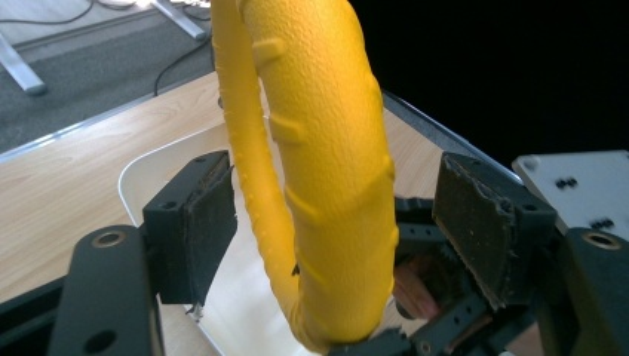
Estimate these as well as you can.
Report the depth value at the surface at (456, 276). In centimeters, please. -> 18.3 centimeters
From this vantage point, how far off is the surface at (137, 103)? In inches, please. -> 54.9 inches
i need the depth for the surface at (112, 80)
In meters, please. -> 1.431 meters
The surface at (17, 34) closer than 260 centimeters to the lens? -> yes
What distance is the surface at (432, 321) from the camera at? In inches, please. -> 6.2 inches
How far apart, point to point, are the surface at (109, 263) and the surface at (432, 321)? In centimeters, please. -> 14.7 centimeters
